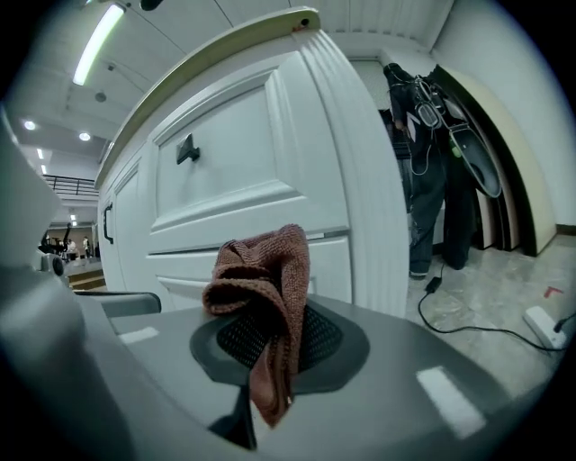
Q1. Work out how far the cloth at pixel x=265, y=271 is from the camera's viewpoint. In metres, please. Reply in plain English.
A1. From the viewpoint of this photo, the cloth at pixel x=265, y=271 is 0.082 m away.

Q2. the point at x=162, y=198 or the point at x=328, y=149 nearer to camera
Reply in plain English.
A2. From the camera's viewpoint, the closer of the point at x=162, y=198 and the point at x=328, y=149 is the point at x=328, y=149.

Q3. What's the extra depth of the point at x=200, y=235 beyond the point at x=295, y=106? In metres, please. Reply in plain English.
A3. The point at x=200, y=235 sits deeper in the scene than the point at x=295, y=106, by 0.026 m.

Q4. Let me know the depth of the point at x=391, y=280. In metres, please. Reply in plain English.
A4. The camera's distance to the point at x=391, y=280 comes out to 0.093 m.

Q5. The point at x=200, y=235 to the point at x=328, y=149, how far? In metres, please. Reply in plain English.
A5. The estimated distance from the point at x=328, y=149 to the point at x=200, y=235 is 0.148 m.

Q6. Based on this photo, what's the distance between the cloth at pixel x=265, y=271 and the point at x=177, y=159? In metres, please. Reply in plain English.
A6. Measured point to point, the cloth at pixel x=265, y=271 and the point at x=177, y=159 are 0.160 m apart.

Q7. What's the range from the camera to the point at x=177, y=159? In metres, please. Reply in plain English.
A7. The point at x=177, y=159 lies at roughly 0.122 m from the camera.

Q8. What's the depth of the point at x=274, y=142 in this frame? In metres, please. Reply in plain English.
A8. The point at x=274, y=142 lies at roughly 0.112 m from the camera.

